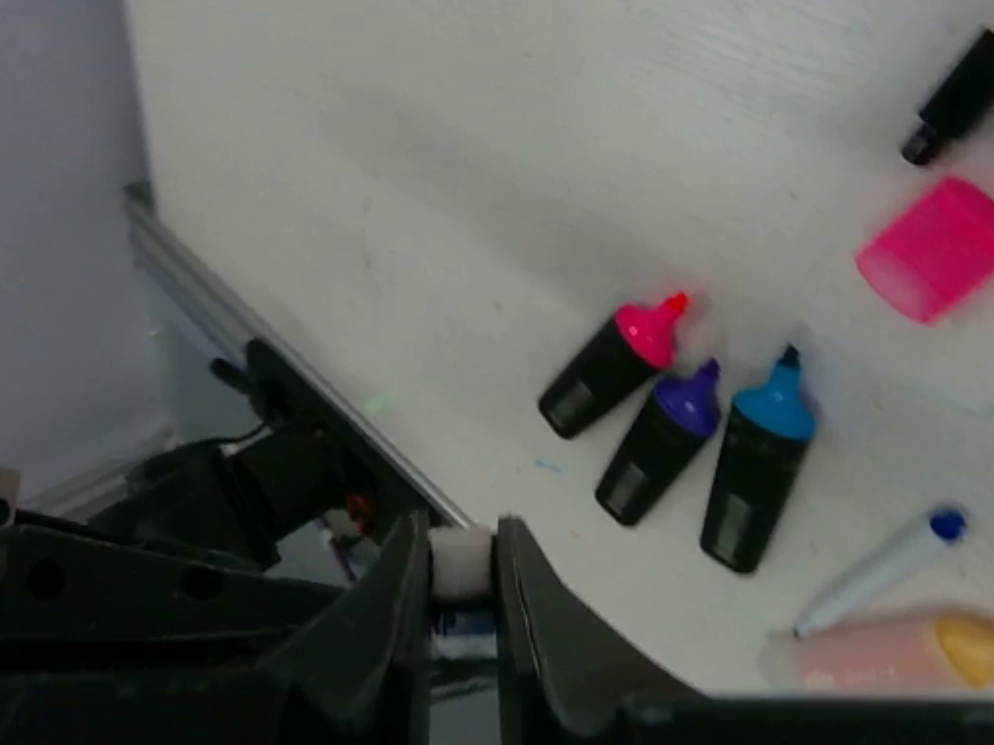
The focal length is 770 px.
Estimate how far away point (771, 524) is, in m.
0.268
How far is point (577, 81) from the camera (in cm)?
26.2
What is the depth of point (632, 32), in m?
0.239
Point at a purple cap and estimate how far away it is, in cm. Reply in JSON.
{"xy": [687, 398], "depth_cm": 26.7}
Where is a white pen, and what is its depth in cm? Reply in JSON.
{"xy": [932, 534], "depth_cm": 22.5}
